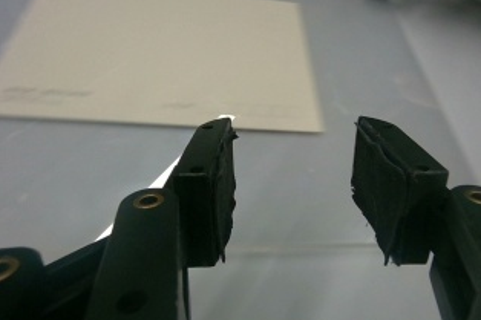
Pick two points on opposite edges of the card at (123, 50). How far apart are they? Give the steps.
True size ≈ 18.4 cm
Edge pixels: (7, 45), (308, 60)
Size in the image = √((308 - 7)² + (60 - 45)²) = 301 px
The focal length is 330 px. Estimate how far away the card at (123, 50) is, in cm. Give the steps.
Distance = focal length · true size / size in the image = 330 · 18.4 / 301 = 20.2 cm
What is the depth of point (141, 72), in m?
0.197
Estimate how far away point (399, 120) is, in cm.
21.4
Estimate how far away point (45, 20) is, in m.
0.209
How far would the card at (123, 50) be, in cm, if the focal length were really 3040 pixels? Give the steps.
Distance = focal length · true size / size in the image = 3040 · 18.4 / 301 = 185.8 cm
